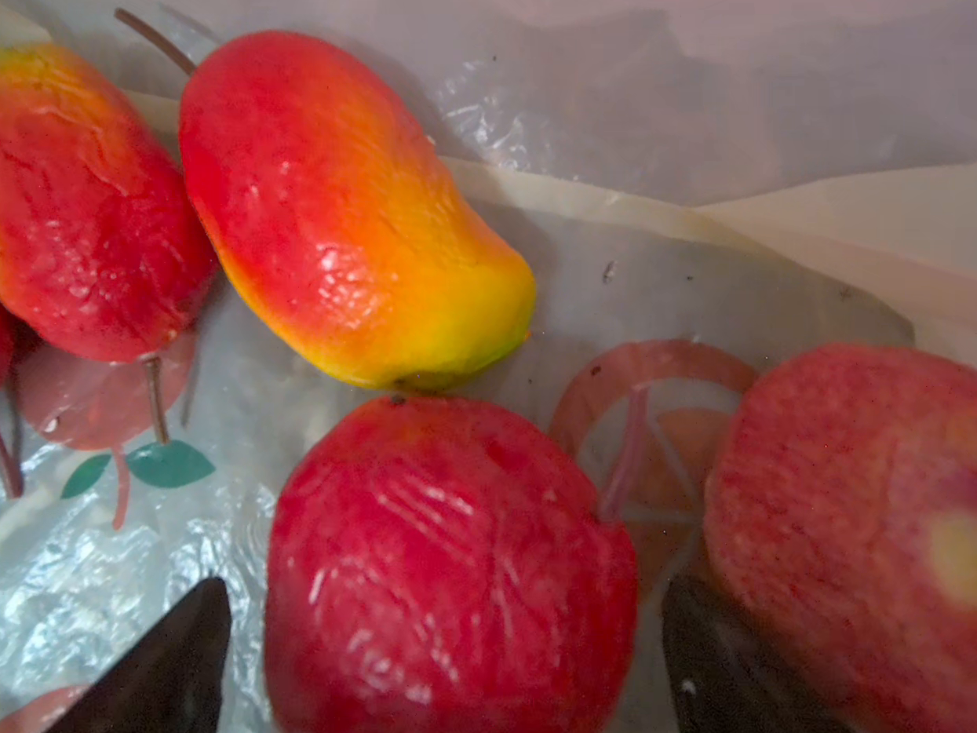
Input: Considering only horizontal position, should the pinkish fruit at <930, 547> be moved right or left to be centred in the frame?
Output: Left.
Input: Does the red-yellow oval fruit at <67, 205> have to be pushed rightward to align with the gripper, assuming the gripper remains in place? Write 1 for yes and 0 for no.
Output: 1
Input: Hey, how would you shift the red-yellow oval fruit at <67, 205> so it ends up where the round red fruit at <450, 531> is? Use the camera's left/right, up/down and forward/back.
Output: 7.2 centimeters to the right; 4.7 centimeters down; 2.5 centimeters back.
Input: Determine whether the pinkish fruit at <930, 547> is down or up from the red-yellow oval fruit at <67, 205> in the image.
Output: Down.
